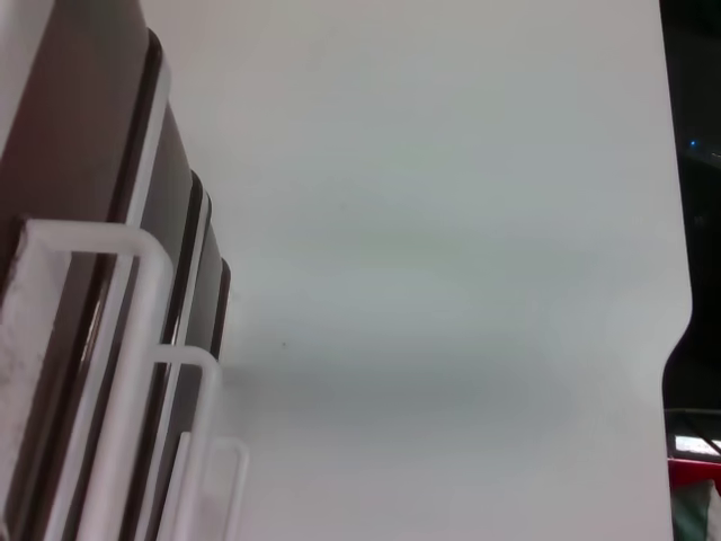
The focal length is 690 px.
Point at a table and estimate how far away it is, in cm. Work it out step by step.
Position in the image: (451, 282)
Edges: (232, 270), (687, 270)
Size in the image = 687 - 232 = 455 px
Physical size: about 30.0 cm
Distance = focal length * physical size / size in the image = 690 * 30.0 / 455 = 45.5 cm
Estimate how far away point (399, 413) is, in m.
0.408
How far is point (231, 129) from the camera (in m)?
0.480
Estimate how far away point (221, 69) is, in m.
0.498
